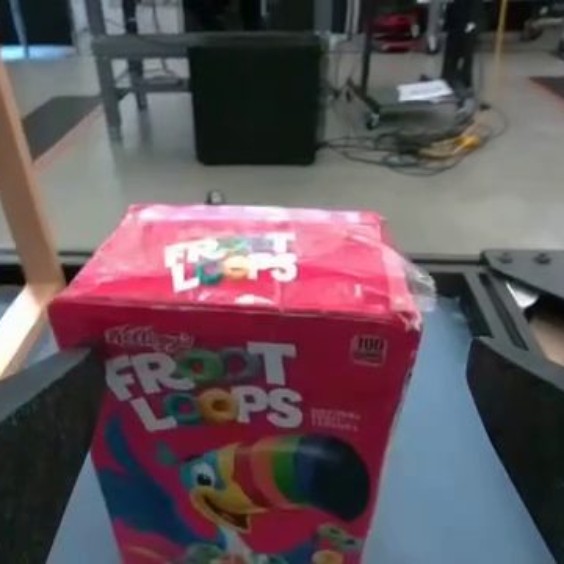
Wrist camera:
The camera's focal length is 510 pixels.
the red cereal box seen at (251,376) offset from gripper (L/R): 1.0 cm left.
